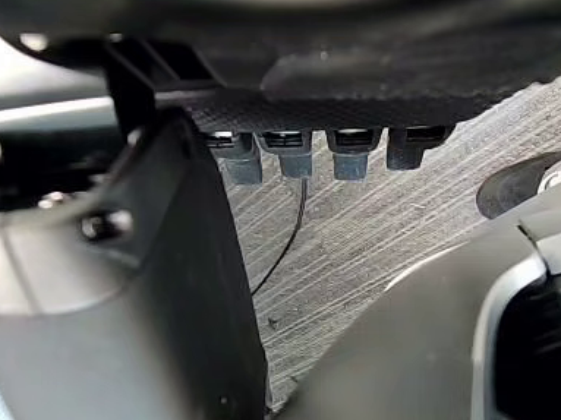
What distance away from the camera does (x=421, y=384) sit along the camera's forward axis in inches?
2.47

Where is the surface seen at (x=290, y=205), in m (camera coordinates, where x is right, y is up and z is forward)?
(0.018, 0.007, 0.756)

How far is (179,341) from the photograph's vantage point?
59 mm

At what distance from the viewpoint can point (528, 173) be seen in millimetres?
517

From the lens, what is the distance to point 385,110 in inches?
3.82

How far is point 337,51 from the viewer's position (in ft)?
0.177

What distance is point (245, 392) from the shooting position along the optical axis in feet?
0.241

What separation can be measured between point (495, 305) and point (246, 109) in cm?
6.2

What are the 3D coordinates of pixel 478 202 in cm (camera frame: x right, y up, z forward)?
(27.6, 1.1, 59.8)

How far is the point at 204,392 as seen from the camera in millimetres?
62

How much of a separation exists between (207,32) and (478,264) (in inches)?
2.74

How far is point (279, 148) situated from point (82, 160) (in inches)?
3.01

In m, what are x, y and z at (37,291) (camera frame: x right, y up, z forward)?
(-0.026, -0.009, 0.049)

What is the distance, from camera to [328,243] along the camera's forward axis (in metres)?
0.731

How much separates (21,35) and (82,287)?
0.114 ft

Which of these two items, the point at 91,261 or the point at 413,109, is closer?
the point at 91,261

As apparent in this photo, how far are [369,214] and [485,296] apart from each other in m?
0.617

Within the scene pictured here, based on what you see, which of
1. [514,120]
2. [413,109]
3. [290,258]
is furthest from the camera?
[290,258]

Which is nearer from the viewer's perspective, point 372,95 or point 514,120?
point 372,95

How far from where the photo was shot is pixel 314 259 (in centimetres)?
74.8

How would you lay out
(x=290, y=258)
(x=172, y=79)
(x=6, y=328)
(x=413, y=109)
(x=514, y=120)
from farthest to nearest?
(x=290, y=258)
(x=514, y=120)
(x=413, y=109)
(x=172, y=79)
(x=6, y=328)
